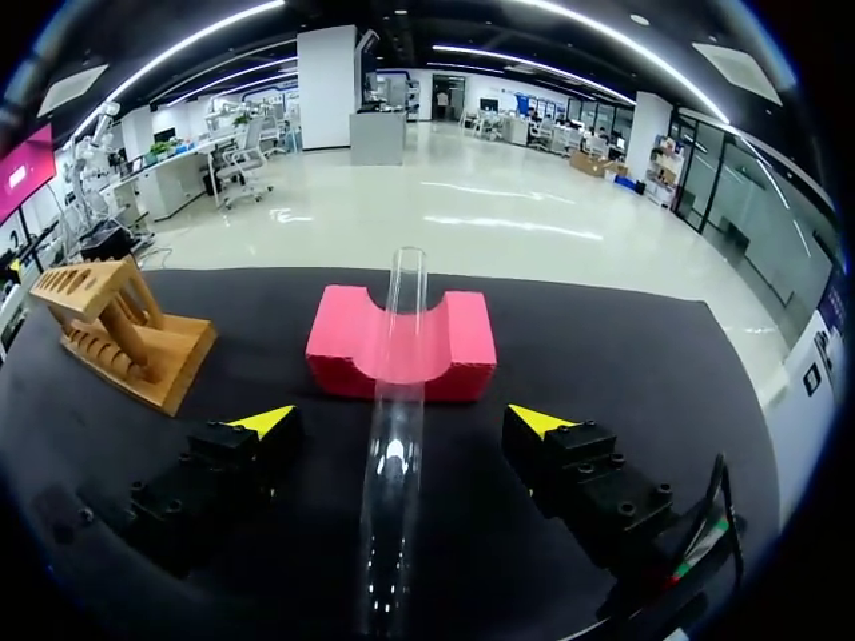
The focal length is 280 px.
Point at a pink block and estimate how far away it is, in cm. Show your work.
Pixel: (456, 367)
Endpoints: (309, 339), (495, 348)
Span in pixels = √((495 - 309)² + (348 - 339)²) = 186 px
Actual span ≈ 8.0 cm
Distance = focal length × actual span / span in pixels = 280 × 8.0 / 186 = 12.0 cm
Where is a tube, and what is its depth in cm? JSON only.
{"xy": [393, 466], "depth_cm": 9.8}
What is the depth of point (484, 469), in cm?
11.0
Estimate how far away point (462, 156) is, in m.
3.69
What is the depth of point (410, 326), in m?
0.13
